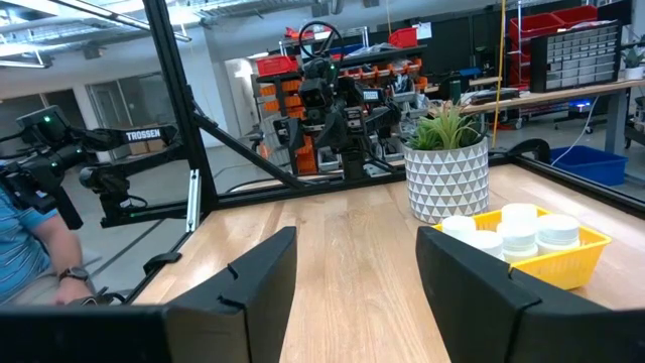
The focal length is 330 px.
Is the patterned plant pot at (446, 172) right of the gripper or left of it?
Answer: Right, as far as I can tell.
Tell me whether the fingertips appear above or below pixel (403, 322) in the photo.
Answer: In the photo, the fingertips are above pixel (403, 322).
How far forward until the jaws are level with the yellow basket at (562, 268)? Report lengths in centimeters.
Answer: 17.2 cm forward.
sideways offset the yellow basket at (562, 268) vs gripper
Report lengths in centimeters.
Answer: About 22.2 cm to the right.
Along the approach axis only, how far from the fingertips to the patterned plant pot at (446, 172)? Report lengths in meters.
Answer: It's 0.376 m.
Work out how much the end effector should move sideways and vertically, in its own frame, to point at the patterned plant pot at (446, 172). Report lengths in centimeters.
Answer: Go 17.4 cm to the right and 10.5 cm down.
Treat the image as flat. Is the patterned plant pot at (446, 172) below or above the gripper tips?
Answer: The patterned plant pot at (446, 172) appears above the gripper tips in the image.
